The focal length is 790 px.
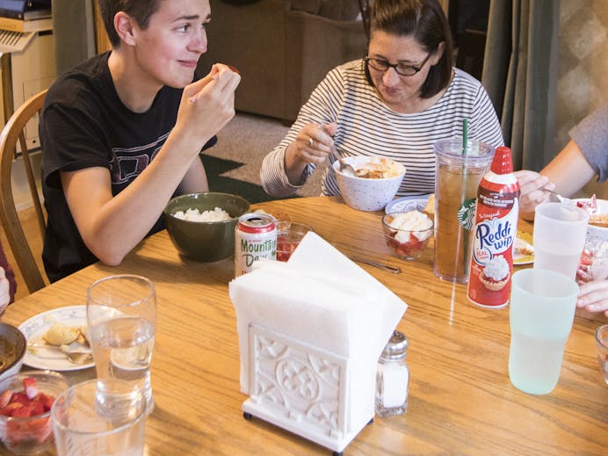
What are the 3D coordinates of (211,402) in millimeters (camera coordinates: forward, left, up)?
(1123, 128, -244)

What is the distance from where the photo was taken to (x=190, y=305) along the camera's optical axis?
141cm

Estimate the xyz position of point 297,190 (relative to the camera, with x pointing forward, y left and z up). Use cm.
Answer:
(227, 2, 11)

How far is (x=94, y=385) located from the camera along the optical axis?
98 cm

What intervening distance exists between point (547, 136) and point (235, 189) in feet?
5.98

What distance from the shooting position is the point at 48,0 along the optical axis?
13.5 feet

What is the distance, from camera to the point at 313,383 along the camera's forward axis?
101cm

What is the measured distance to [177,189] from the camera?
2178 millimetres

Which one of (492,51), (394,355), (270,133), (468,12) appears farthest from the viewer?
(468,12)

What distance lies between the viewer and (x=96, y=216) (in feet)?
5.16

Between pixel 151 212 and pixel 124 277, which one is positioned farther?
pixel 151 212

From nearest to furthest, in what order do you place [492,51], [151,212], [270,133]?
1. [151,212]
2. [492,51]
3. [270,133]

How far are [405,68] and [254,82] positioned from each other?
3887 mm

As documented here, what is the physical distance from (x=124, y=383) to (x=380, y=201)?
942mm

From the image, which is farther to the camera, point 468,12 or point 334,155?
point 468,12

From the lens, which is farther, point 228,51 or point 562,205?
point 228,51

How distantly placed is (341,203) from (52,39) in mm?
2772

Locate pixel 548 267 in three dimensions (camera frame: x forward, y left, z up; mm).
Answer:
(1380, -435, -70)

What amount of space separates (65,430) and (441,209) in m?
0.87

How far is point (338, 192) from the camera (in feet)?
6.99

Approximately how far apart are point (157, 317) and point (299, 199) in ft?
2.33

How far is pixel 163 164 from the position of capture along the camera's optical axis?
1.52 meters

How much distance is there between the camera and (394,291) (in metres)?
1.48
